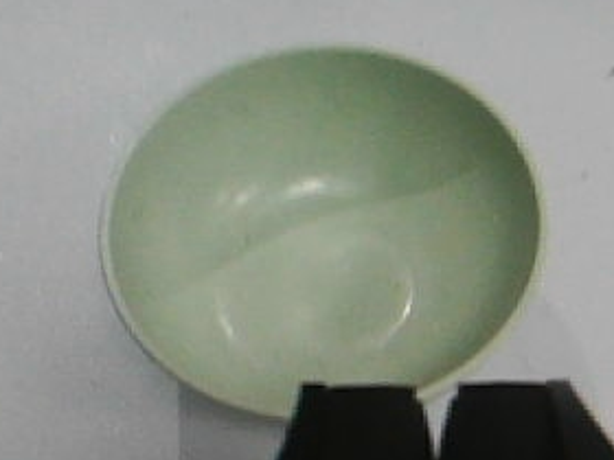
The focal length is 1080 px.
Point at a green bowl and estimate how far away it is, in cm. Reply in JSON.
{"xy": [323, 220], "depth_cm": 38.9}
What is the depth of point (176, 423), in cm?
35.1
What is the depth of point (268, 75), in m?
0.371
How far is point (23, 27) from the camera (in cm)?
43.6
